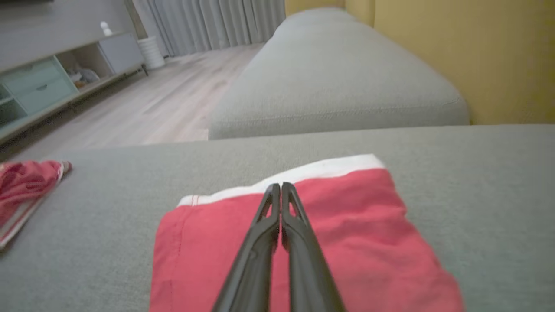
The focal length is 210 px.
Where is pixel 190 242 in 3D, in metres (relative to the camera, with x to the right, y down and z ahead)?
(-0.056, 0.043, 0.135)

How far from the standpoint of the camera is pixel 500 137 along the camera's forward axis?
236mm

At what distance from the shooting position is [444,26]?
505 millimetres

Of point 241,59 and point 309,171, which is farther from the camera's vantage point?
point 241,59

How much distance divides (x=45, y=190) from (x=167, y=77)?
250.2cm

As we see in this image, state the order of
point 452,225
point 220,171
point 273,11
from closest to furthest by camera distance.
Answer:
point 452,225, point 220,171, point 273,11

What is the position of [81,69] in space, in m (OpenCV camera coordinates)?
(-1.938, -1.029, 2.024)

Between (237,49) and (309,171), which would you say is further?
(237,49)

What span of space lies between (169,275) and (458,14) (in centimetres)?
70.5

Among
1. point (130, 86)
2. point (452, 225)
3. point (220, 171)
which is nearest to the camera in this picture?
point (452, 225)

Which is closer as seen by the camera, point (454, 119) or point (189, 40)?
point (454, 119)

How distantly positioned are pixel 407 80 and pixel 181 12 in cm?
374.7

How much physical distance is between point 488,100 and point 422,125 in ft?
0.45

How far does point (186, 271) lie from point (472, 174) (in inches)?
9.83

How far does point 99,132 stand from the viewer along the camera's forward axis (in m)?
1.45

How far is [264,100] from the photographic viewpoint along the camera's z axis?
18.56 inches

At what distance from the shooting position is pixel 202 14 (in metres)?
3.02

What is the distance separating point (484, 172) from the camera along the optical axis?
19.3 cm

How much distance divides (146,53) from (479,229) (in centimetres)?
346.5

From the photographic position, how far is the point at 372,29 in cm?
90.2

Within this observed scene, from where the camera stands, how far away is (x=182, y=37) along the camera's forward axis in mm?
3227

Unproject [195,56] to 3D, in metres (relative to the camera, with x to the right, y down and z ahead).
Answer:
(-1.199, -1.721, 3.088)

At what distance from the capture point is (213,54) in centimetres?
298.1
